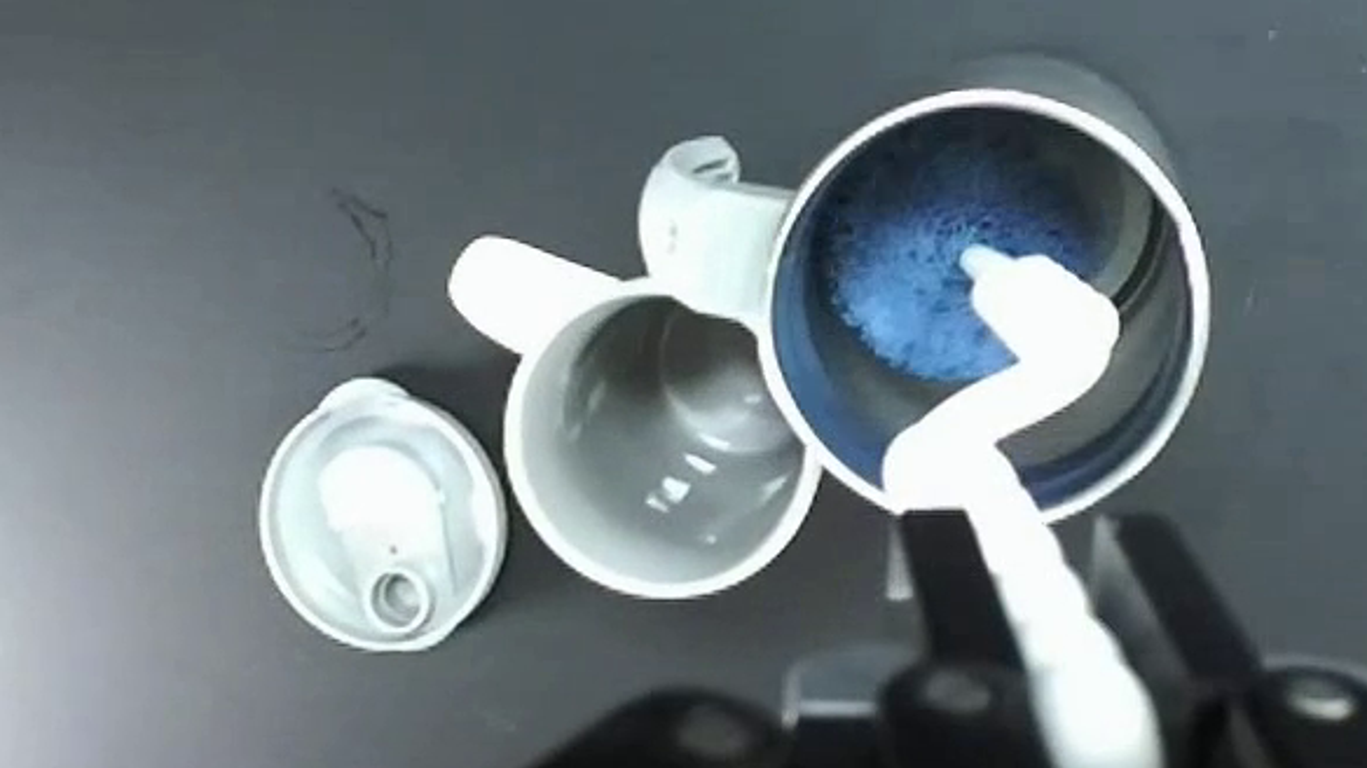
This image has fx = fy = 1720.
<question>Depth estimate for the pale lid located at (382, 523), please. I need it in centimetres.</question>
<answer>approx. 59.5 centimetres</answer>
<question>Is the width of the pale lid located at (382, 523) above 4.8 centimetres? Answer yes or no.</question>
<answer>yes</answer>
